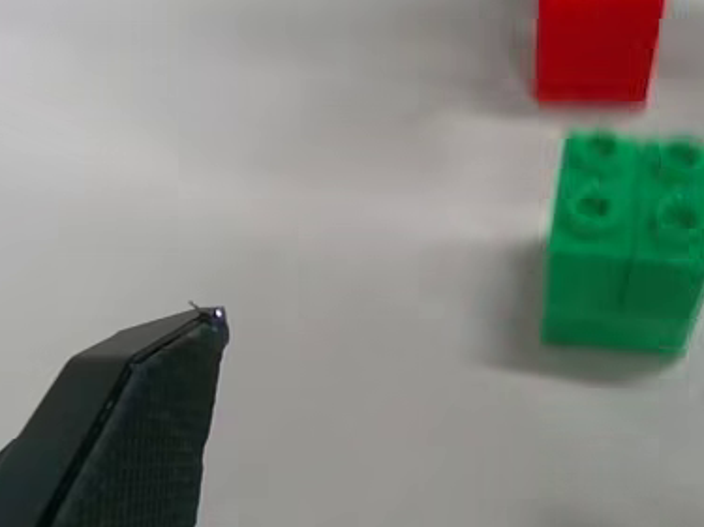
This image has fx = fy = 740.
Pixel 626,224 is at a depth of 13.6 cm.
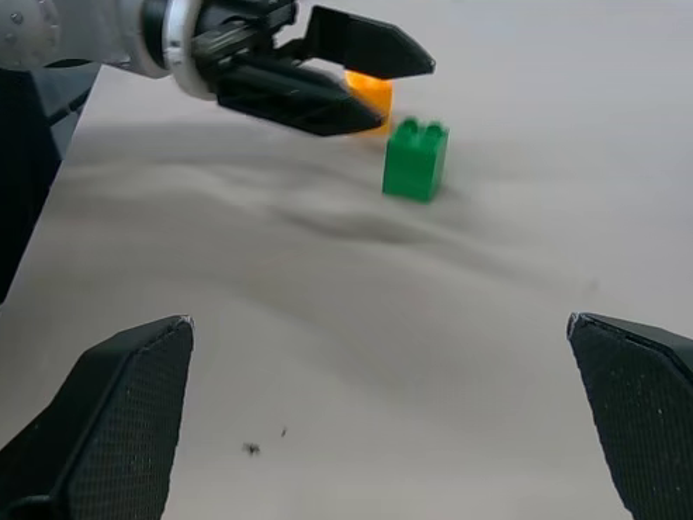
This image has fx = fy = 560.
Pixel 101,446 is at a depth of 6.4 cm.
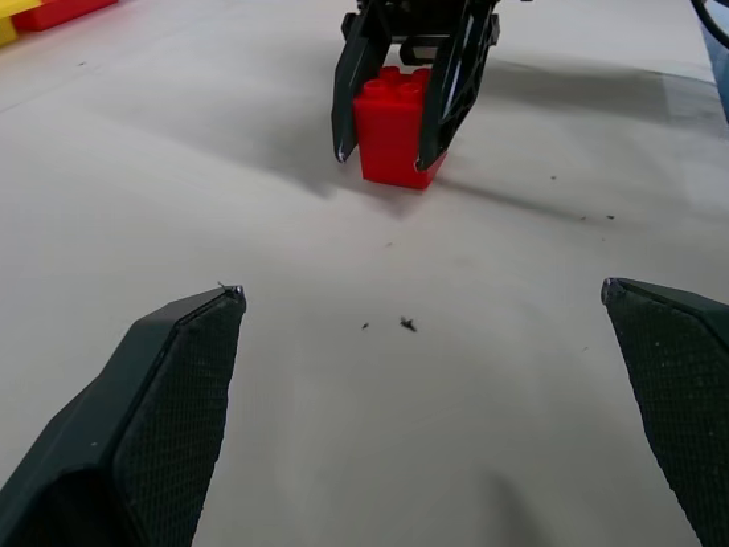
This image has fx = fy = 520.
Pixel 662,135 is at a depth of 26.7 cm.
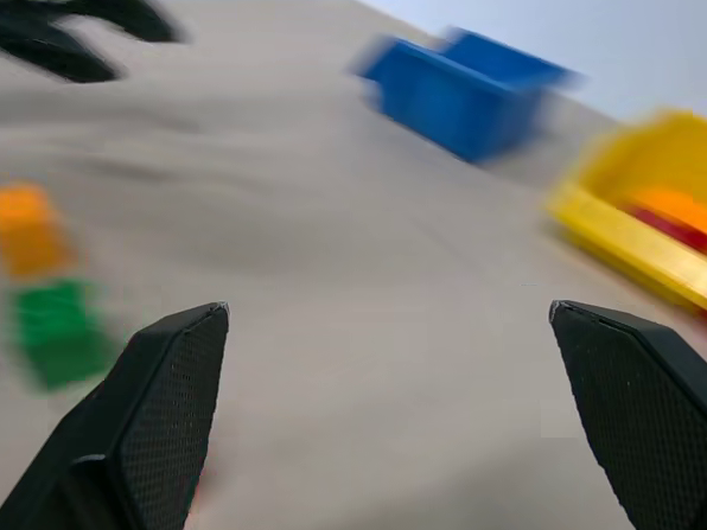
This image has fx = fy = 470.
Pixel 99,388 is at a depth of 6.4 cm.
